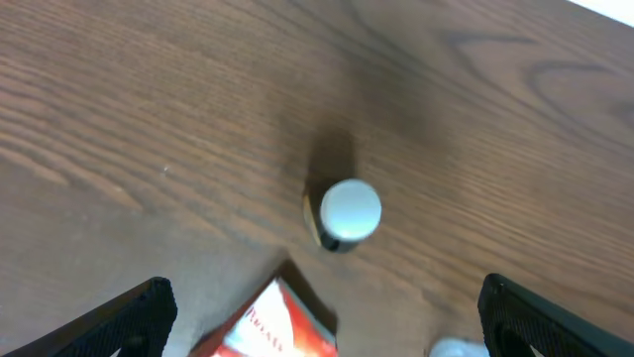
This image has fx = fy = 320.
Between the surface at (521, 302) and the white-capped bottle located at (349, 210), the more distant from the lens is the white-capped bottle located at (349, 210).
In terms of distance to the camera, between the surface at (588, 158) and the surface at (264, 215) the larger belongs to the surface at (588, 158).
Relative to the camera, the surface at (188, 284) sits at a depth of 250 millimetres.
